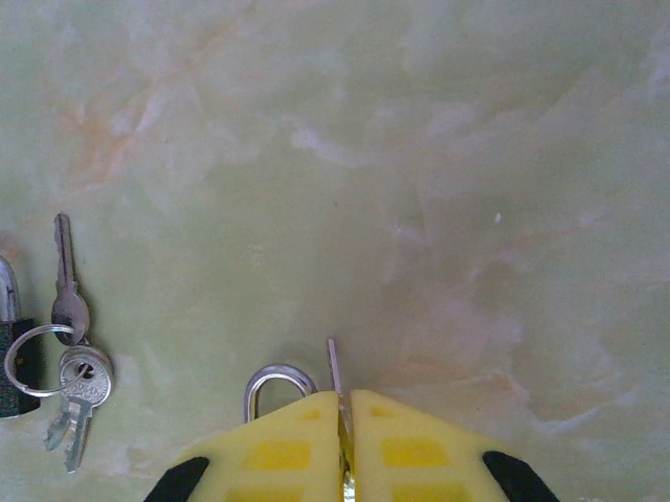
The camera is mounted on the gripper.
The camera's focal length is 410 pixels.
For this image, determine the depth of the thin metal blade located at (334,369). Round it. Reply in plain English.
=> That's 10 centimeters.
The thin metal blade located at (334,369) is how far from the point at (88,397)? Round it. Reply in plain English.
=> Approximately 8 centimeters.
Depth reading at the point at (89,60)? Round it. Reply in plain English.
=> Its depth is about 12 centimeters.
Say the depth of the point at (542,339). Round it. Reply in plain English.
=> It's 9 centimeters away.
Distance from camera to the point at (76,396): does it exceed 6.2 centimeters? Return a boolean.
=> true
